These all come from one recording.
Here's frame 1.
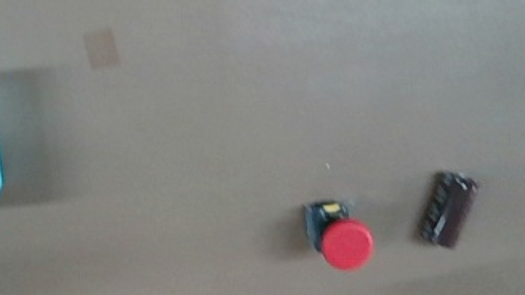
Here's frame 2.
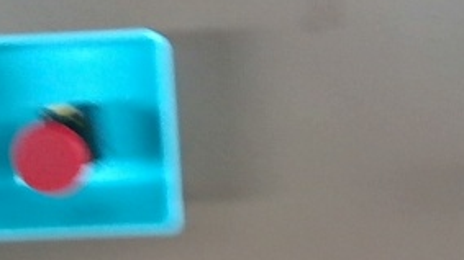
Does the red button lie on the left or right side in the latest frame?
left
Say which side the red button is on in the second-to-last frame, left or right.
right
